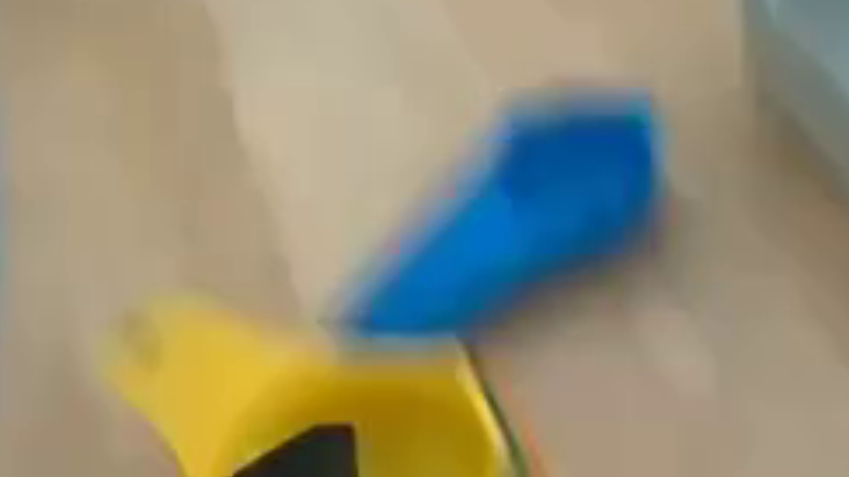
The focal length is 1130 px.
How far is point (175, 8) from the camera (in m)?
0.49
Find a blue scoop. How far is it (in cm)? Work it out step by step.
Location: (548, 210)
Edges: (358, 294), (653, 130)
Size in pixels = √((653 − 358)² + (294 − 130)²) = 338 px
Actual size ≈ 10.6 cm
Depth = focal length × actual size ÷ size in pixels = 1130 × 10.6 ÷ 338 = 35.4 cm
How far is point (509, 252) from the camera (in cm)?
34.5
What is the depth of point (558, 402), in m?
0.33
